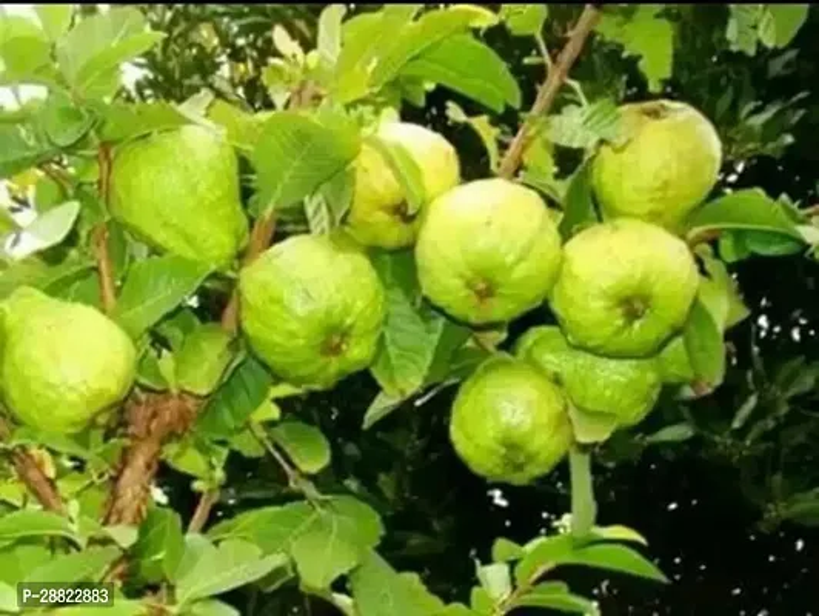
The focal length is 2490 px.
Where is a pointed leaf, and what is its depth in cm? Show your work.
Location: (156, 290)
Endpoints: (117, 321), (197, 262)
Apparent size = √((197 - 117)² + (321 - 262)²) = 99 px
True size ≈ 4.9 cm
Distance from the camera = focal length × true size / apparent size = 2490 × 4.9 / 99 = 123.2 cm
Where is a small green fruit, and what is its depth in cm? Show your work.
Location: (313, 310)
Endpoints: (282, 242), (342, 376)
Apparent size = √((342 - 282)² + (376 - 242)²) = 147 px
True size ≈ 7.3 cm
Distance from the camera = focal length × true size / apparent size = 2490 × 7.3 / 147 = 123.7 cm
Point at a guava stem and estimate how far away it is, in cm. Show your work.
Location: (250, 256)
Endpoints: (225, 330), (271, 210)
Apparent size = √((271 - 225)² + (330 - 210)²) = 129 px
True size ≈ 6.6 cm
Distance from the camera = focal length × true size / apparent size = 2490 × 6.6 / 129 = 127.4 cm
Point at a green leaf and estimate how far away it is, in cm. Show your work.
Location: (311, 535)
Endpoints: (211, 530), (379, 539)
Apparent size = √((379 - 211)² + (539 - 530)²) = 168 px
True size ≈ 8.7 cm
Distance from the camera = focal length × true size / apparent size = 2490 × 8.7 / 168 = 128.9 cm
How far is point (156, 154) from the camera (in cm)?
123.8
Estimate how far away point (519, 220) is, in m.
1.228
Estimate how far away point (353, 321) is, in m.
1.245
